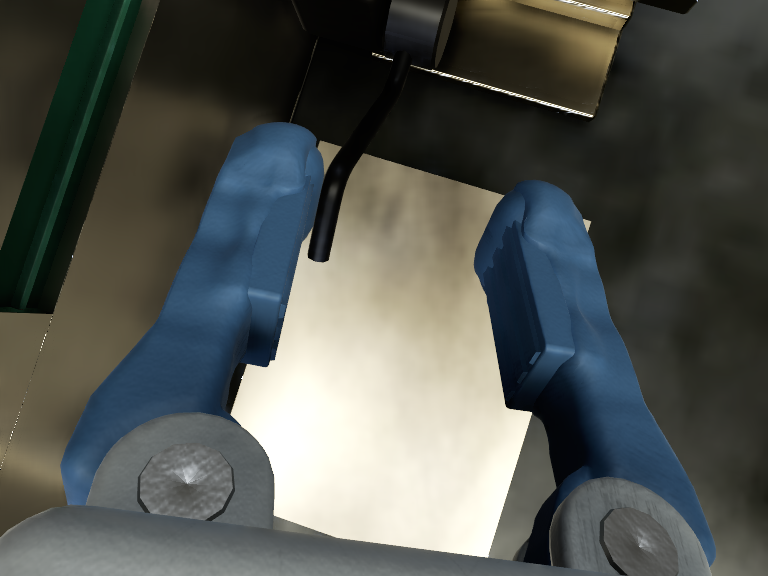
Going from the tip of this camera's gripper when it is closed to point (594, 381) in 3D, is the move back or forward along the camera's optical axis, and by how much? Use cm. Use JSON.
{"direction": "back", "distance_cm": 3.1}

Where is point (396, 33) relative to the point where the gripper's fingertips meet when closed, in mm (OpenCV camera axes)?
(1, -77, 110)

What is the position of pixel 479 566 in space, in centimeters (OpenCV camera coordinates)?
(0.8, 2.2, 5.1)

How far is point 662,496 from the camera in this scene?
0.262 feet

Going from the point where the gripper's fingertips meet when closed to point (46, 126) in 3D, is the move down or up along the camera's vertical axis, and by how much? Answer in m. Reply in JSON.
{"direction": "up", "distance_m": 0.020}

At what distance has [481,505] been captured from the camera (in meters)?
0.26

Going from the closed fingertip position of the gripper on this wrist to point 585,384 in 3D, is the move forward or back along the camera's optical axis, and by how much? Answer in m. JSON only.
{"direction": "back", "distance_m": 0.031}

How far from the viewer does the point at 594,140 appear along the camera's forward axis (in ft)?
0.89

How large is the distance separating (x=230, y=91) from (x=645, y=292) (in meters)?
0.18

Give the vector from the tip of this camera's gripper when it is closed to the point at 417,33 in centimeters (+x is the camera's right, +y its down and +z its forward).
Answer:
(0.8, -7.7, 10.9)

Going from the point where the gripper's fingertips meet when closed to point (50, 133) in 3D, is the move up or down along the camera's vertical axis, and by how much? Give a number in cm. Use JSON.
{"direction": "up", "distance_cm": 1.9}

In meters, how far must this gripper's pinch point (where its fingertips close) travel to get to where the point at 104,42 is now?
0.09

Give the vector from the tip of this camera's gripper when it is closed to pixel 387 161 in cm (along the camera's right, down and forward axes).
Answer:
(-0.2, -3.9, 15.4)

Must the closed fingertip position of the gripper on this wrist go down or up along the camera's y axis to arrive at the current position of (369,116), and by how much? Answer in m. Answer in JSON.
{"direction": "up", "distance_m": 0.042}

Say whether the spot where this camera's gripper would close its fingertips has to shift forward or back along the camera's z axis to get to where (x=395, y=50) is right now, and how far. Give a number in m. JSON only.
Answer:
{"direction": "forward", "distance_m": 0.117}

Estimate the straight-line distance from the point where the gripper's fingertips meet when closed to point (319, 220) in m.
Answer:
0.07

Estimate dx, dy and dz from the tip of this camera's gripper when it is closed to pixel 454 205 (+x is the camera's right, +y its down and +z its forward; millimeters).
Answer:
(27, -20, 151)

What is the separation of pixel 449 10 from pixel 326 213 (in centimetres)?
10.1

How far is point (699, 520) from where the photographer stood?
0.257 ft
